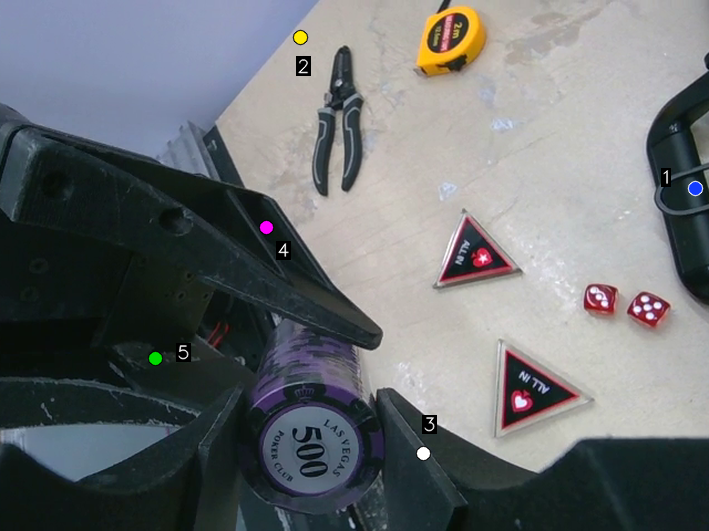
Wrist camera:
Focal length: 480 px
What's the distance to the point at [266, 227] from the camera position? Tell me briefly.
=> Maybe 7.6 inches.
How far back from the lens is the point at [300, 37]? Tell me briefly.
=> Somewhere near 23.7 inches.
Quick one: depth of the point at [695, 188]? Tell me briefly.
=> About 12.0 inches from the camera.
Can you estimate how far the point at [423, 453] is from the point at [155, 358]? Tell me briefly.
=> 5.0 inches
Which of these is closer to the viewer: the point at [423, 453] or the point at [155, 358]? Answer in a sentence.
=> The point at [423, 453] sits closer.
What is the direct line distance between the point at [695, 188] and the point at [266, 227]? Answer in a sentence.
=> It comes to 10.5 inches.
